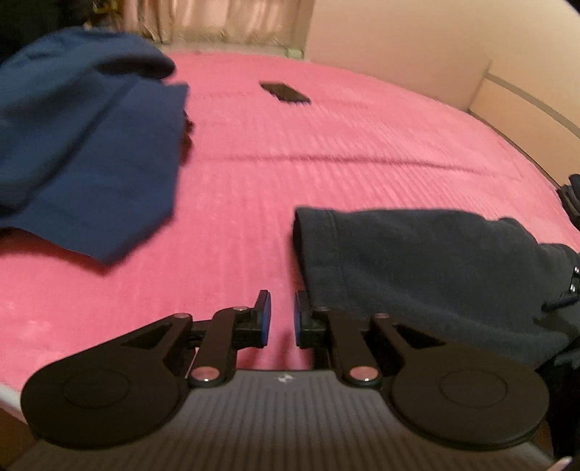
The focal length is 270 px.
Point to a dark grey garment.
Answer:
(417, 261)

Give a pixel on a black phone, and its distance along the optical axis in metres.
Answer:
(286,92), 0.575 metres

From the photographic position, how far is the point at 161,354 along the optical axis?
6.3 cm

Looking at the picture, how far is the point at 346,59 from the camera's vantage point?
3.725ft

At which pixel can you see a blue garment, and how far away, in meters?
[83,138], 0.182 meters

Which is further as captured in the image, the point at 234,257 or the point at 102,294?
the point at 234,257

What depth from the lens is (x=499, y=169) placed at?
0.561 meters

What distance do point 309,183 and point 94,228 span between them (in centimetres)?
22.7

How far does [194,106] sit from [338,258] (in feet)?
1.358

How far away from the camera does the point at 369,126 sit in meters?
0.506

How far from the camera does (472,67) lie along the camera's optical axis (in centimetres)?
110.6

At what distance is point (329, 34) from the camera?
1.042 meters

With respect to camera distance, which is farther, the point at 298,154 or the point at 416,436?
the point at 298,154

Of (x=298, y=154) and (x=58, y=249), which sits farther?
(x=298, y=154)

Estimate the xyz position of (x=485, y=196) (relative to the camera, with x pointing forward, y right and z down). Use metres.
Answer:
(0.405, 0.373, -0.063)

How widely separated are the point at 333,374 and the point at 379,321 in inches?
1.25

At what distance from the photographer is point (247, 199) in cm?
26.3

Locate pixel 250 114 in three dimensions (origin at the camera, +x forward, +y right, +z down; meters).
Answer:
(0.437, -0.064, -0.200)

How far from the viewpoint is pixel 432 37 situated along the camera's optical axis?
1.013 meters

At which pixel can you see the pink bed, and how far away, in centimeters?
(326, 145), 39.2 centimeters

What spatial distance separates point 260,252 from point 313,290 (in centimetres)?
7.1
